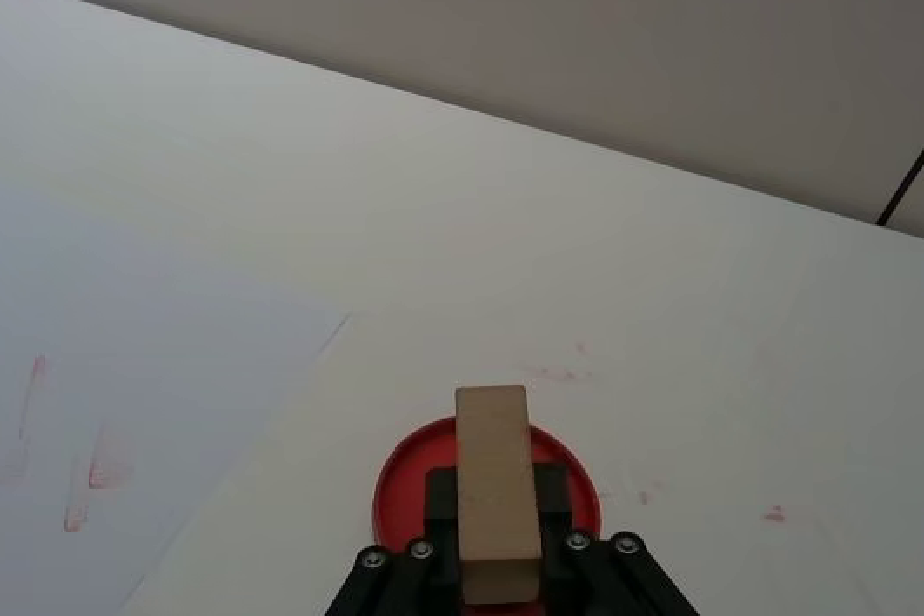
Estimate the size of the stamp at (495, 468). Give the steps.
Physical size: about 5.2 cm
Endpoints: (491, 387), (503, 603)
Apparent size = sqrt((503 - 491)^2 + (603 - 387)^2) = 216 px
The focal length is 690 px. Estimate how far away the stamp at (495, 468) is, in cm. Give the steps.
Depth = focal length * physical size / apparent size = 690 * 5.2 / 216 = 16.6 cm
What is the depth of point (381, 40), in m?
0.403
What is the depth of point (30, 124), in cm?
33.3
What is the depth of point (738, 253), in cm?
34.1
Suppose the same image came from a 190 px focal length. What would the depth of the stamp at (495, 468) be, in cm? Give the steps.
Depth = focal length * physical size / apparent size = 190 * 5.2 / 216 = 4.6 cm
